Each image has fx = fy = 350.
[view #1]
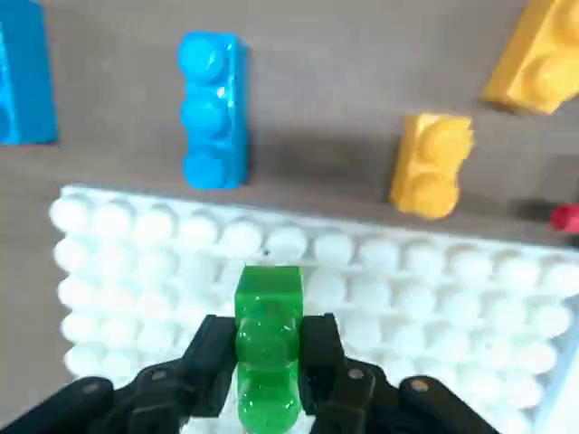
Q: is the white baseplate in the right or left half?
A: Right.
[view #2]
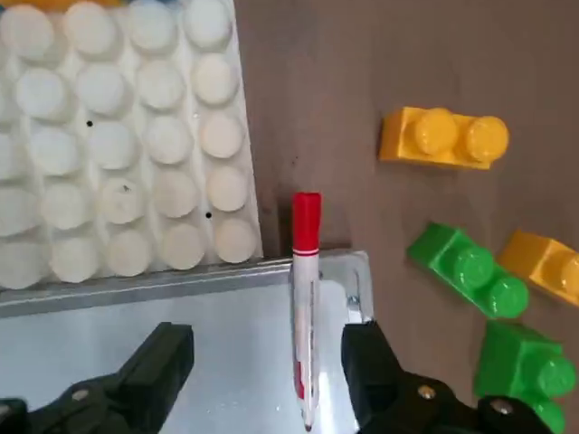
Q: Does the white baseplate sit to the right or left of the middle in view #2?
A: Left.
